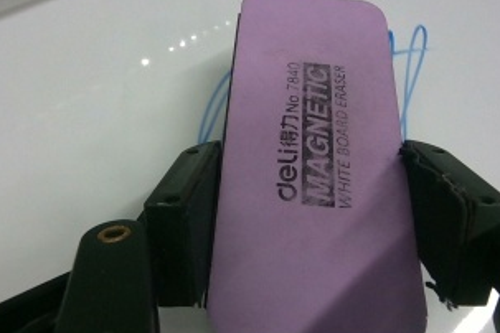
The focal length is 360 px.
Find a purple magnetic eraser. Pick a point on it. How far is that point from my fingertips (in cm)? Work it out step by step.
Where the fingertips would meet: pixel (309, 177), depth ≈ 11.2 cm
Purple magnetic eraser: pixel (317, 282), depth ≈ 7.4 cm
Forward = object depth - fingertip depth = 7.4 - 11.2 = -3.8 cm
Right of the fingertips ≈ -0.2 cm
Down from the fingertips ≈ 2.0 cm
Total distance = √(forward² + right² + down²) = √((-3.8)² + (-0.2)² + 2.0²) = 4.3 cm
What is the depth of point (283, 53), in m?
0.098
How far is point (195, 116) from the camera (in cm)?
14.2
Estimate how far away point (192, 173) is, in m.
0.075
